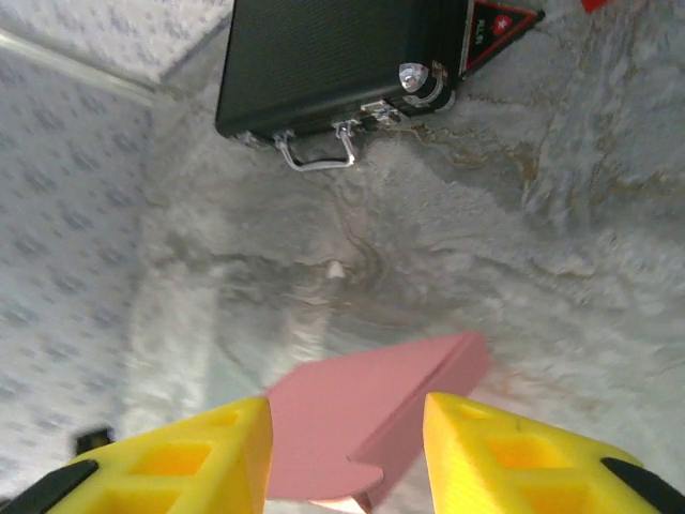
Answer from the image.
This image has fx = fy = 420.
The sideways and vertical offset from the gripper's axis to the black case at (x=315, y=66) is 0.026 m left and 0.067 m up.
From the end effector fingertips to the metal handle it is 0.335 m.
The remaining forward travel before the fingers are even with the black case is 0.346 m.
